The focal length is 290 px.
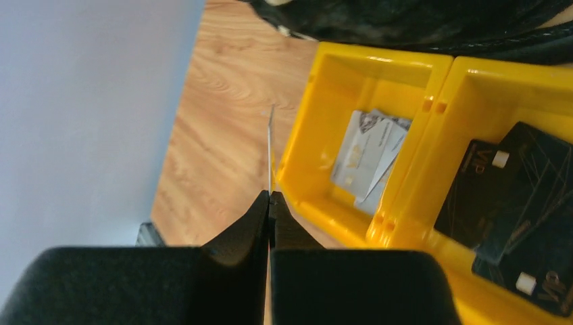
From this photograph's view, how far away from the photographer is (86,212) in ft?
2.102

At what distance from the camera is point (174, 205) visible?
0.621 metres

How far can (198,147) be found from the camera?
1.861ft

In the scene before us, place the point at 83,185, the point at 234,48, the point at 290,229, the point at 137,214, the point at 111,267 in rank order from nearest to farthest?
the point at 111,267, the point at 290,229, the point at 234,48, the point at 83,185, the point at 137,214

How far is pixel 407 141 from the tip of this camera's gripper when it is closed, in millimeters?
113

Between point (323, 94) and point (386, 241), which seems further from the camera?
point (323, 94)

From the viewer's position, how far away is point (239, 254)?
0.230ft

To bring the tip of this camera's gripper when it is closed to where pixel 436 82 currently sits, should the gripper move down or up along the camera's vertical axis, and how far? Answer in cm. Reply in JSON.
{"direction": "up", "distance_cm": 7.2}

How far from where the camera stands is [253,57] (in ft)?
1.522

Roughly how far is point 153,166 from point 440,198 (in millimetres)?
633

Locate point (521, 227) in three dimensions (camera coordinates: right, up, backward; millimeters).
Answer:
(170, -47, -206)

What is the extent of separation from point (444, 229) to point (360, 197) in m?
0.083

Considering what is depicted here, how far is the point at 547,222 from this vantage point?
0.197m

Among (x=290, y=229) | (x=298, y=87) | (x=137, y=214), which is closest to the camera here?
(x=290, y=229)

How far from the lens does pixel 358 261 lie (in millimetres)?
33

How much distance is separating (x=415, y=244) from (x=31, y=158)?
0.658 metres

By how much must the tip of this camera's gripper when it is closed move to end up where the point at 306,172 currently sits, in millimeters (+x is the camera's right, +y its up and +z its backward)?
(30, 7, -158)

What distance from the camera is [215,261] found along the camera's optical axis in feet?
0.133

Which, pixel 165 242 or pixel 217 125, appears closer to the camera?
pixel 217 125

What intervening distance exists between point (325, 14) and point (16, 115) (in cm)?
56.9

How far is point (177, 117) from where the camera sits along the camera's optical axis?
641 mm

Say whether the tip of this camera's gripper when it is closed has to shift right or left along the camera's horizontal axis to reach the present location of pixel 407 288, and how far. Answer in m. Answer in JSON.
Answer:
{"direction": "right", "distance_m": 0.019}

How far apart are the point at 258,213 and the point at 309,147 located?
192 mm

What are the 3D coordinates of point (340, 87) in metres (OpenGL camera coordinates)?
(0.056, 0.073, -0.289)

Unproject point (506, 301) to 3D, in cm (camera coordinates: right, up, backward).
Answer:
(16.3, -10.3, -21.1)

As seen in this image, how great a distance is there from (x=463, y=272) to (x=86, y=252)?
0.903 feet

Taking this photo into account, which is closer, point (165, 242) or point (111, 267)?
point (111, 267)
